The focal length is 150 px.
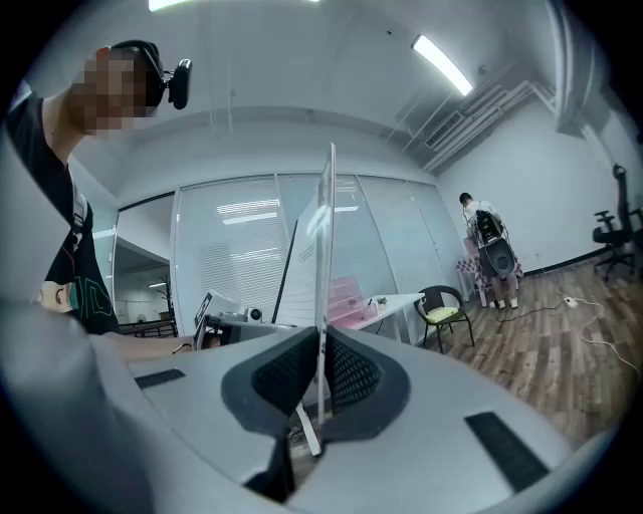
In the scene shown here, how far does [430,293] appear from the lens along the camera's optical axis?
4.846 feet

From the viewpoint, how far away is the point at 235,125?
1560 mm

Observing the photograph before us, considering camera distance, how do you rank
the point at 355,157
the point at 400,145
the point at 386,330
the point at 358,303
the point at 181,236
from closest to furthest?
the point at 358,303 < the point at 181,236 < the point at 386,330 < the point at 355,157 < the point at 400,145

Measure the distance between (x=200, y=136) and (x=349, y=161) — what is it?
2082 millimetres

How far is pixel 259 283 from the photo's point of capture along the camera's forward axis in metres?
1.226

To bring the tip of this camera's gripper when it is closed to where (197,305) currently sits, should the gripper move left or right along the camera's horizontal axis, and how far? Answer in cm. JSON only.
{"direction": "left", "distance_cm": 101.9}

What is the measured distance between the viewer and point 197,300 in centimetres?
101.6

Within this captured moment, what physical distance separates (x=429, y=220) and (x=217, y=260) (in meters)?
2.904

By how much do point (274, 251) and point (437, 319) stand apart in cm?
166.0

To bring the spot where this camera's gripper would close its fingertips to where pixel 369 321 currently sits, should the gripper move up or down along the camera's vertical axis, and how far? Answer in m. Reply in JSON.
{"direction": "down", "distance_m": 0.327}

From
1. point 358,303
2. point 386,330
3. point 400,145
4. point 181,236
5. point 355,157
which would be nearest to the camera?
point 358,303

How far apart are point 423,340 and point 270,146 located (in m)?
3.085

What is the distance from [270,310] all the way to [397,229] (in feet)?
5.762

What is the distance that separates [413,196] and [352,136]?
1.439 metres

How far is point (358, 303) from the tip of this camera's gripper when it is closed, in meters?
0.782

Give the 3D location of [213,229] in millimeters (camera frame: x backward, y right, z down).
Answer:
(-1219, -1004, -223)

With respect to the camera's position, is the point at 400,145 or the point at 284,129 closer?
the point at 284,129

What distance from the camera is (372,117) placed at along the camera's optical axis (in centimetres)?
190.0

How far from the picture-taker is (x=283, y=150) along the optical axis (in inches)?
65.91

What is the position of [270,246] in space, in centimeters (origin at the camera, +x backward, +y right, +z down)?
(-134.4, -47.1, -6.5)

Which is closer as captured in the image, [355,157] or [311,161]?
[311,161]

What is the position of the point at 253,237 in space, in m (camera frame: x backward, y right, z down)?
(-1.317, -0.629, -0.148)

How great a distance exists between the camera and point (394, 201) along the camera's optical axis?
6.570 ft

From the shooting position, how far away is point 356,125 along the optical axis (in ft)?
7.147

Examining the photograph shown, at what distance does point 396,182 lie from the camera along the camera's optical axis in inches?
84.97

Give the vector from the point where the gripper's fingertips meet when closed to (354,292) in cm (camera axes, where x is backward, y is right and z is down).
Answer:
(-73.8, 18.9, 17.1)
